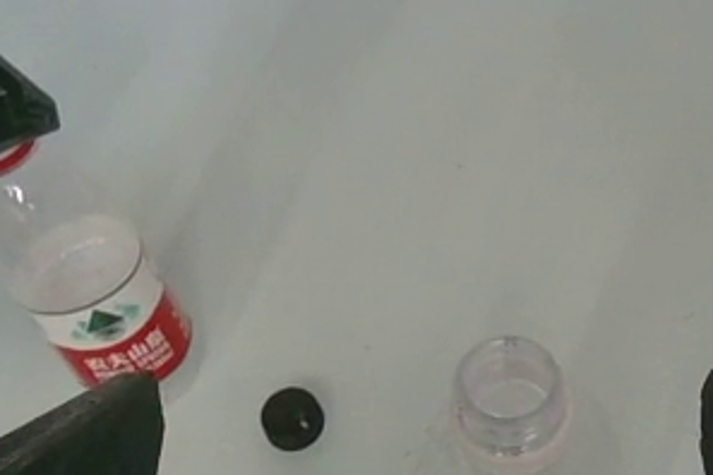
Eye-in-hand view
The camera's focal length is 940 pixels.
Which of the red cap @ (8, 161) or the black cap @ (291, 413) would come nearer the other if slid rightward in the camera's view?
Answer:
The red cap.
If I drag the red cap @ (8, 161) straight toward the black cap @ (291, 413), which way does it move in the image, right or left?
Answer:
Right.
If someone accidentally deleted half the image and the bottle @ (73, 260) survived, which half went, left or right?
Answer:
Right.
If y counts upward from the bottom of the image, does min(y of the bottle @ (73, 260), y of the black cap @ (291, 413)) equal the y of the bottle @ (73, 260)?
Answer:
No.
